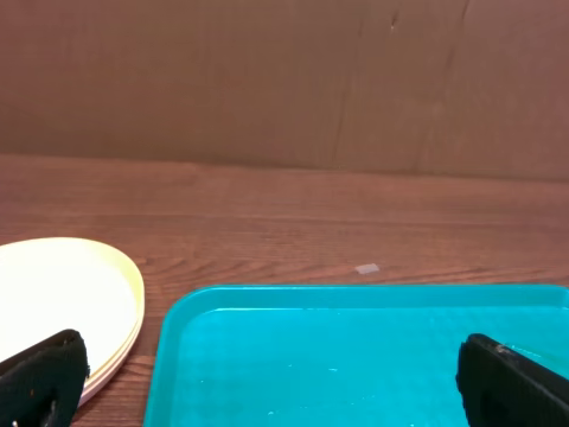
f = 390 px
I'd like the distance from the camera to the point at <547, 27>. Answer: 553 mm.
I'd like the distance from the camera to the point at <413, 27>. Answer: 531 mm.
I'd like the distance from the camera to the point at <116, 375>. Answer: 267 mm.
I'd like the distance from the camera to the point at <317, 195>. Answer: 550 mm.
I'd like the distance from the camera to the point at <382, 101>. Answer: 584 mm.
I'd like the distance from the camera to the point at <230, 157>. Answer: 614 mm.
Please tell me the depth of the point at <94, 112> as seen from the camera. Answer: 562 mm.
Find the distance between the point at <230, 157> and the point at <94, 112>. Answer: 212 mm.
